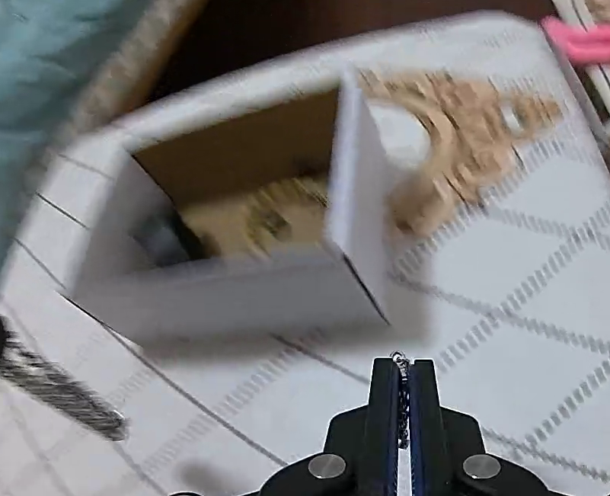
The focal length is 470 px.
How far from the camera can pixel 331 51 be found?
0.417 meters

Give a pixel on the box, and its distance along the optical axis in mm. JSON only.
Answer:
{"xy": [253, 298], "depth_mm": 230}

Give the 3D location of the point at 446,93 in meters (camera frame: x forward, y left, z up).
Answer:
(0.320, -0.100, 0.114)

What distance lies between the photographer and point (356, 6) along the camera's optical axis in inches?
56.03

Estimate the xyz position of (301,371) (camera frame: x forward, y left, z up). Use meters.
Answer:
(0.243, 0.003, -0.065)

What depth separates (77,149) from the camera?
54.1cm

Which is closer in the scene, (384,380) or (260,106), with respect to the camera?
(384,380)

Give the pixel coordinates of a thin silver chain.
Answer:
[403,400]

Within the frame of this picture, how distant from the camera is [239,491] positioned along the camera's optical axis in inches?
8.62

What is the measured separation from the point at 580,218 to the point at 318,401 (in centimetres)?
17.1

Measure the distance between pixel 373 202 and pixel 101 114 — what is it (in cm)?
58.6

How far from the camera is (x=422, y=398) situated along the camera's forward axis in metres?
0.098

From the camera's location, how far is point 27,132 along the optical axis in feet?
1.780

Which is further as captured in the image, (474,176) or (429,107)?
(429,107)

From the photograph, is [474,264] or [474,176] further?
[474,176]

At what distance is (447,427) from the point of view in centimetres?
8.9

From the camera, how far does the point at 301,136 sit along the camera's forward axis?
0.295 m

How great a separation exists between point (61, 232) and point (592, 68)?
75.7cm

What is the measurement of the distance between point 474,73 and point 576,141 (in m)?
0.106
